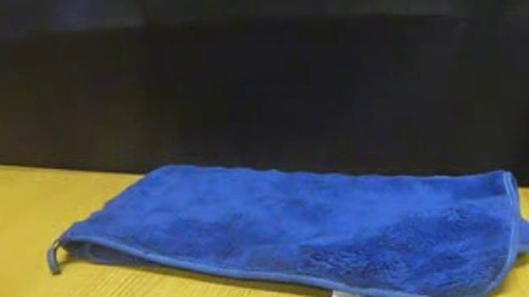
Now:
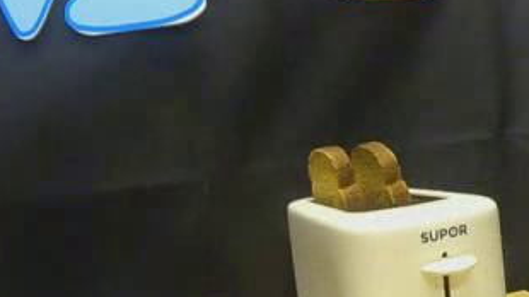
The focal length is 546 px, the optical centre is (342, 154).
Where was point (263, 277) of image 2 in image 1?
[495, 132]
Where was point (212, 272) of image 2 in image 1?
[458, 117]
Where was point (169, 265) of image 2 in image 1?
[412, 107]
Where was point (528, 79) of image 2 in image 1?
out of view
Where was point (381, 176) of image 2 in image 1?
out of view
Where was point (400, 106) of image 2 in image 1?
out of view
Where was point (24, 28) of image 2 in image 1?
out of view
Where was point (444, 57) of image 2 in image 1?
out of view
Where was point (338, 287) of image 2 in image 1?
out of view
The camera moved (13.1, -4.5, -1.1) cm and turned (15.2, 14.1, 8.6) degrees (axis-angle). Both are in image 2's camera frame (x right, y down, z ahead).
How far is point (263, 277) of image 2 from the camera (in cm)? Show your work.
Match in image 1: (495, 132)
Lens distortion: too large to triangulate
Estimated depth ≈ 62.0 cm
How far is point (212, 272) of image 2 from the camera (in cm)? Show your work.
Match in image 1: (458, 117)
Lens distortion: too large to triangulate
Estimated depth ≈ 60.4 cm
